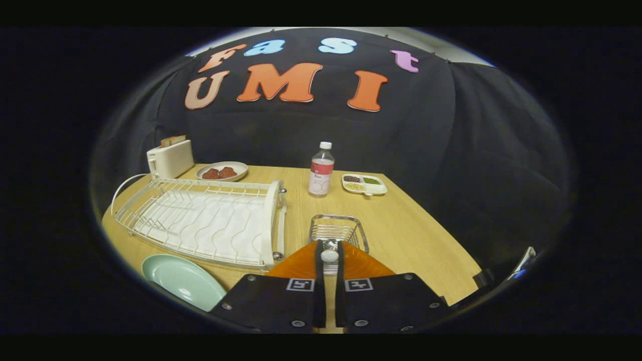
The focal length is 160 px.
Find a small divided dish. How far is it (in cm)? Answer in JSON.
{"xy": [364, 183], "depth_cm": 55.9}
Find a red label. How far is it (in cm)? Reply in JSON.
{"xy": [321, 170], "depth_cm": 42.4}
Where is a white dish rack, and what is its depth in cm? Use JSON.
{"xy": [205, 220], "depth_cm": 29.7}
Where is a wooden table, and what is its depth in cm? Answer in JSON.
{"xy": [411, 235], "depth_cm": 33.7}
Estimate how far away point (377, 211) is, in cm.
43.2
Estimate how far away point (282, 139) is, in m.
0.707
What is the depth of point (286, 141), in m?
0.711
